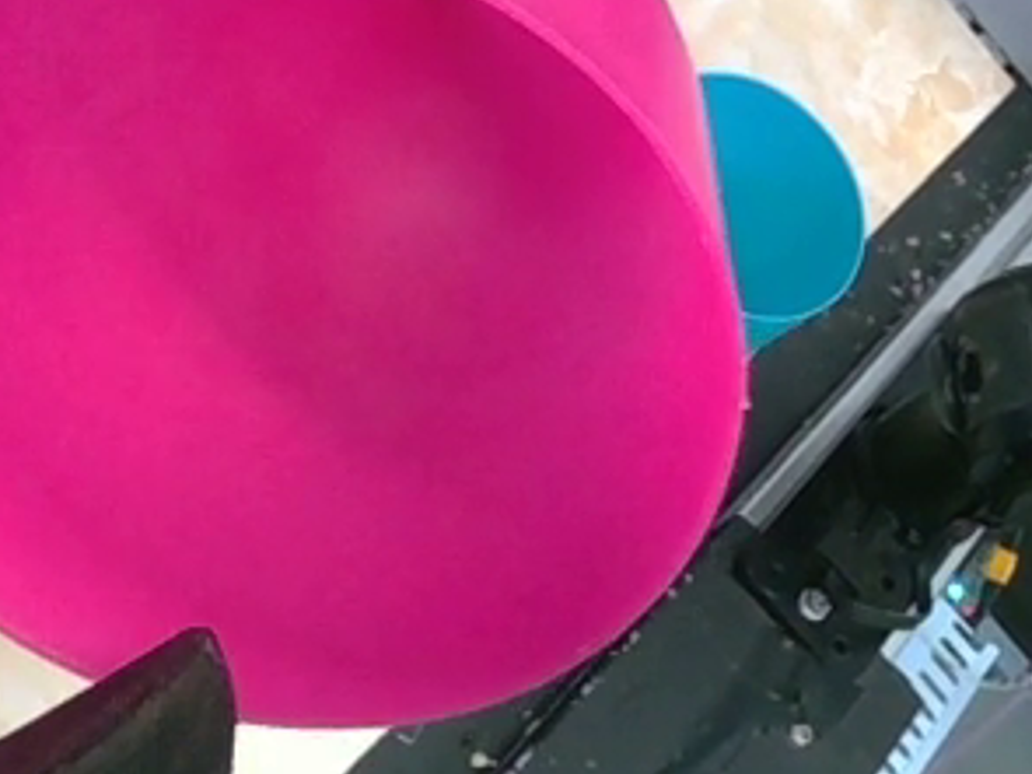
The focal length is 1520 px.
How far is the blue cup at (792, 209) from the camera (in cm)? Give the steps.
Actual size ≈ 7.4 cm
Opposite edges: (770, 87), (813, 318)
Size in pixels = sqrt((813 - 770)^2 + (318 - 87)^2) = 235 px
Depth = focal length * actual size / size in pixels = 1520 * 7.4 / 235 = 47.9 cm
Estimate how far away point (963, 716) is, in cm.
63.9
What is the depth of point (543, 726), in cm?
55.0
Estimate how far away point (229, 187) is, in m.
0.18
